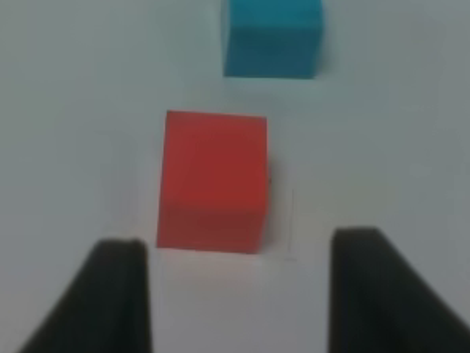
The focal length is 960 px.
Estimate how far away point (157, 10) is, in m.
0.459
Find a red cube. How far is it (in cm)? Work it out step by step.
Pixel: (215, 180)
Endpoints: (210, 250), (220, 114)
Size in pixels = sqrt((220 - 210)**2 + (250 - 114)**2) = 136 px
True size ~ 5.4 cm
Depth = focal length * true size / size in pixels = 960 * 5.4 / 136 = 38.1 cm
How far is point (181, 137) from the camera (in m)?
0.370
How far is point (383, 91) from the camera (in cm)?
44.1
